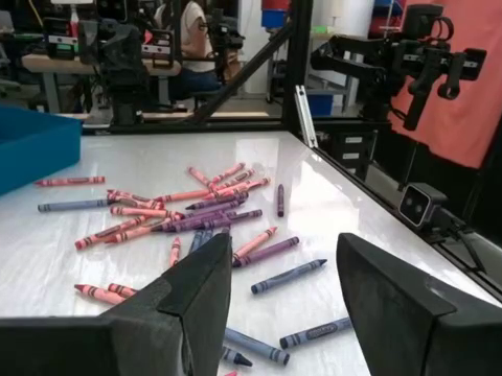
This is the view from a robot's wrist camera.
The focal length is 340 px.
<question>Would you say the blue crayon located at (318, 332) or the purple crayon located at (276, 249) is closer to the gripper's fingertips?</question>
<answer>blue crayon</answer>
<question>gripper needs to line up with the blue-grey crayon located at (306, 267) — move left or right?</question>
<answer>right</answer>
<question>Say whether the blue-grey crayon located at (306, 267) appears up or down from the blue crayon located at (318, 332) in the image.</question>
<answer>up</answer>
